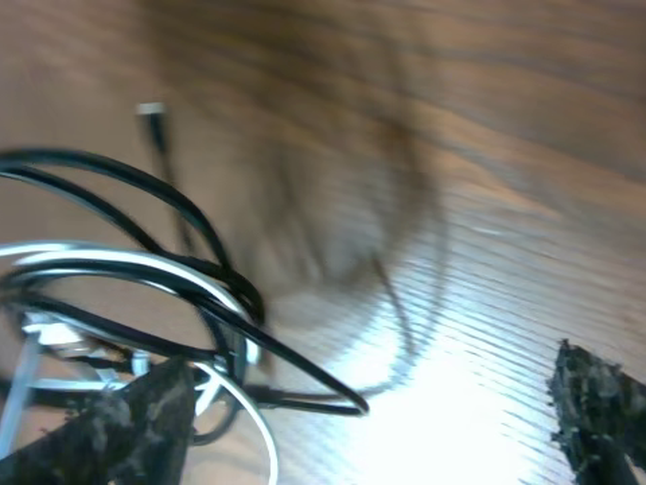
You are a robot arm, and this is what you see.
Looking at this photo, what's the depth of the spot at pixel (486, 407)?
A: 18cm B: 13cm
A
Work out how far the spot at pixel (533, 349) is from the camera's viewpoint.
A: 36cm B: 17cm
B
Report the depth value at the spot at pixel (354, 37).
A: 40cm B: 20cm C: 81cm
B
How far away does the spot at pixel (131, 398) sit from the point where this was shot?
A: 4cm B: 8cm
B
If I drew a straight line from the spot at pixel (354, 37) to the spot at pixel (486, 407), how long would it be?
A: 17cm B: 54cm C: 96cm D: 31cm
A
